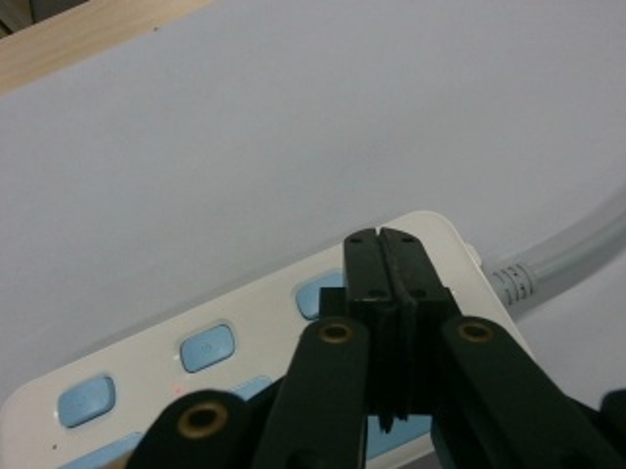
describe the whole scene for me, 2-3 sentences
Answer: A dark gripper with its fingers closed is positioned over a white power strip with light blue switches. The strip lies on a pale grey-white surface, with a thick light-coloured cable running off to the right. A strip of light wood shows in the top left corner.
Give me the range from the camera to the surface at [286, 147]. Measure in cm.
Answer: 21.0
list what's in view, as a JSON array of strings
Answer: ["black gripper", "white power strip", "blue switches", "light grey cable", "pale grey-white surface", "light wood edge"]
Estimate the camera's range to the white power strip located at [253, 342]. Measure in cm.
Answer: 13.9
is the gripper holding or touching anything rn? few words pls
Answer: Nothing held; closed tips over the power strip
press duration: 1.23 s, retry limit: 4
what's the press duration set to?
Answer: The press duration is 1.23 s.
